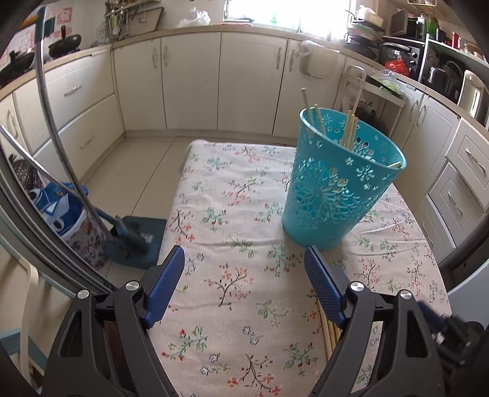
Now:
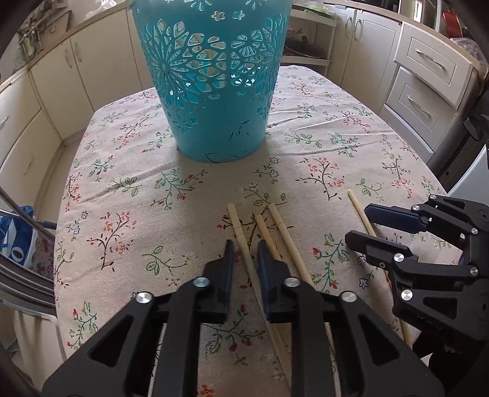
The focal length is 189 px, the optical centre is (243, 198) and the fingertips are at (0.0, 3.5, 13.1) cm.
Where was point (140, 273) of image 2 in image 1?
[253, 315]
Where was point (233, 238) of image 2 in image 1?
[315, 304]
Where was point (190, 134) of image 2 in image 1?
[305, 231]
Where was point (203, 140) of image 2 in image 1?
[312, 237]
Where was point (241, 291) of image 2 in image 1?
[312, 334]
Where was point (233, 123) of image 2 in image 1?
[335, 234]
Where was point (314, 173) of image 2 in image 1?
[365, 271]
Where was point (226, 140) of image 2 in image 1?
[325, 241]
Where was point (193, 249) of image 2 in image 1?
[291, 306]
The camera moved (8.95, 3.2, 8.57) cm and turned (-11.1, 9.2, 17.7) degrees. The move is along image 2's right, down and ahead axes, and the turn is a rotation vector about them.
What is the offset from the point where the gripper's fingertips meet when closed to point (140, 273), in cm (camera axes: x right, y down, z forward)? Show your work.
In image 1: (253, 315)
Lens distortion: too large to triangulate
Depth ≈ 11.6 cm
Right of the camera ≈ -7.6 cm
Down from the camera ≈ 5.5 cm
From the fingertips = (right, down, depth) − fingertips = (-7.6, 5.5, 11.6) − (0.0, 3.5, 13.1) = (-7.6, 2.0, -1.5) cm
Would the fingertips close on that exact spot? no
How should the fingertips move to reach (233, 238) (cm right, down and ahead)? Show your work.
In image 1: (315, 304)
Lens distortion: too large to triangulate
Depth ≈ 13.6 cm
Right of the camera = (x − centre x) × depth / focal length = (233 − 243) × 13.6 / 189 = -0.7 cm
Down from the camera = (y − centre y) × depth / focal length = (238 − 198) × 13.6 / 189 = 2.9 cm
From the fingertips = (right, down, depth) − fingertips = (-0.7, 2.9, 13.6) − (0.0, 3.5, 13.1) = (-0.7, -0.6, 0.5) cm
Would the fingertips close on that exact spot? maybe
